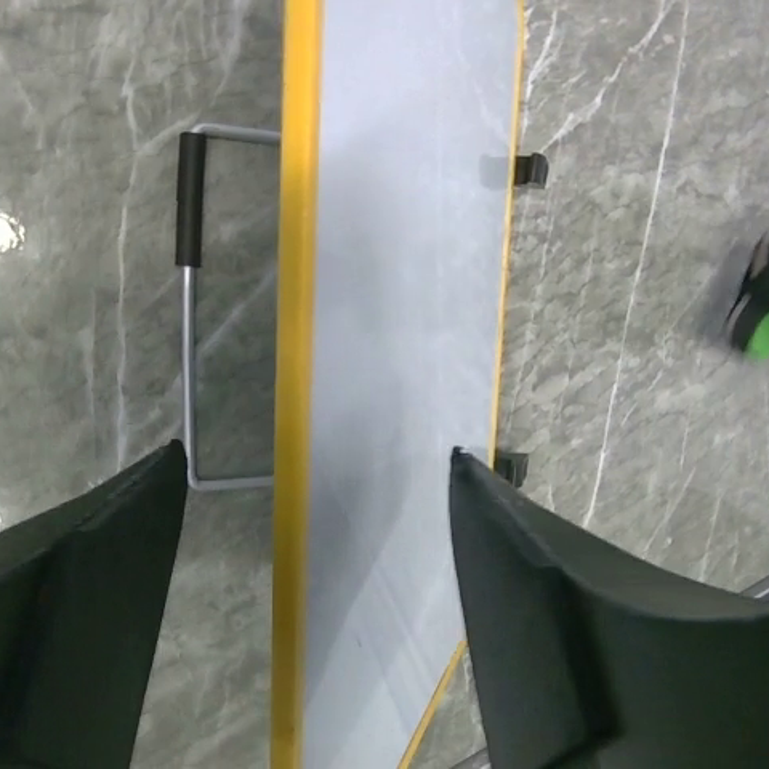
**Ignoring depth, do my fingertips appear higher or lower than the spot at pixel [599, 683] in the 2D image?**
Higher

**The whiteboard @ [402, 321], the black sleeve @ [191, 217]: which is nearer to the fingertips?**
The whiteboard

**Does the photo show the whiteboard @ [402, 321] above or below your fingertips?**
Above

